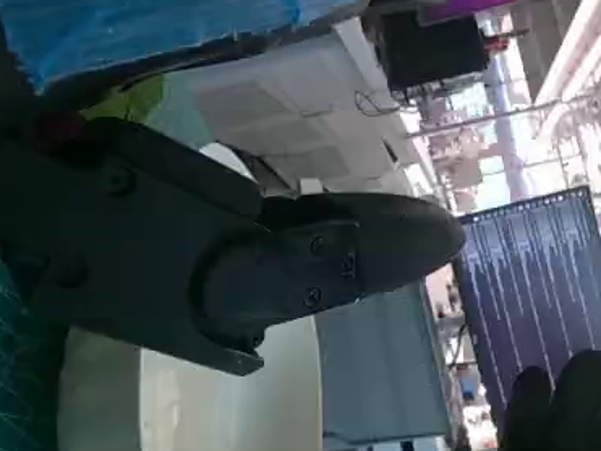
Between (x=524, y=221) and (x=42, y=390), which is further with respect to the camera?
(x=524, y=221)

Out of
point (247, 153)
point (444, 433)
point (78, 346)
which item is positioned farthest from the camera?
point (247, 153)

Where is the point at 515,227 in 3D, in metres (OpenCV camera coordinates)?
(0.538, 0.008, 1.546)

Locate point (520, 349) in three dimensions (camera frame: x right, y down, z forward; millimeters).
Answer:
(553, 312, 1573)

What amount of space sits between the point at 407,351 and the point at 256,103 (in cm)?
118.8

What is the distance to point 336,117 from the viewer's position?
2468mm

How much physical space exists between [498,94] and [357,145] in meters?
2.68

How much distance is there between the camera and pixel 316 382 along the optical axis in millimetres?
475

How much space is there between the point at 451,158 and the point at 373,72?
318.2 cm

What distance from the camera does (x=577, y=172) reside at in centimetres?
504.3

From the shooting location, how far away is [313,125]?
8.277 ft

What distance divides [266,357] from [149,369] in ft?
0.39

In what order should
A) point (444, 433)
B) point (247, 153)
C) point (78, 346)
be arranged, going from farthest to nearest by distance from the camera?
point (247, 153), point (444, 433), point (78, 346)

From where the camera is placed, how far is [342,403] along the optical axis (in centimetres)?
129.4

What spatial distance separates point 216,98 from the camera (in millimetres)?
2090

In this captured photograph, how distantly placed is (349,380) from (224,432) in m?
0.87

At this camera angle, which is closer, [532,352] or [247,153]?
[532,352]

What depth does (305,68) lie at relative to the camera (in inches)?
75.20

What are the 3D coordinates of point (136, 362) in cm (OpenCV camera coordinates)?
(-6.2, 5.2, 26.0)

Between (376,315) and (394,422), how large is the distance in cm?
21.0

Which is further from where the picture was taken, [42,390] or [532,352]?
[532,352]

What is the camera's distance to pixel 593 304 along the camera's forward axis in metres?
1.52

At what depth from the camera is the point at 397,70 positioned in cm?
221.1
